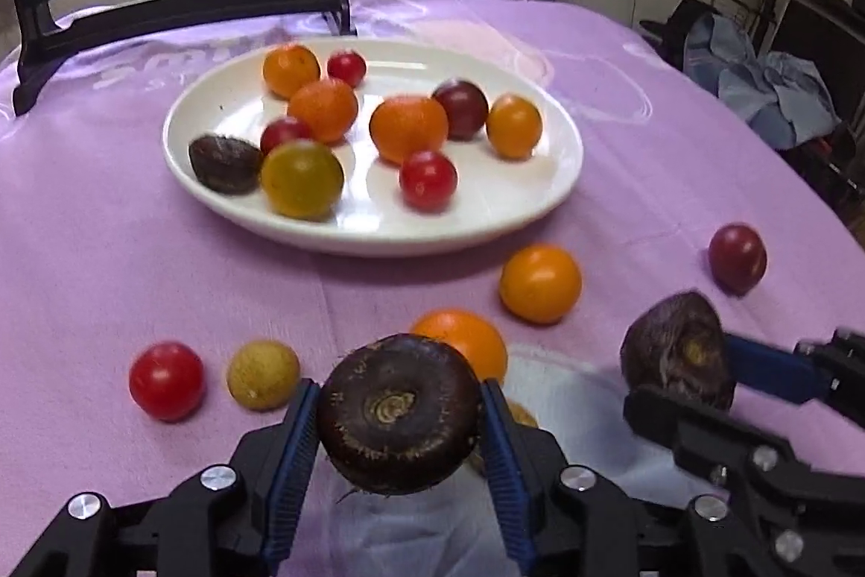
Q1. Is it accurate to tell a viewer of this photo that the cherry tomato at (169,372) sits on the right side of the dark brown fruit at (396,415)?
A1. no

Q2. If the arms must not cross, with one working from the image's left and the other from its right, which object goes to the right arm, the cherry tomato at (169,372) or the dark brown fruit at (396,415)?
A2. the dark brown fruit

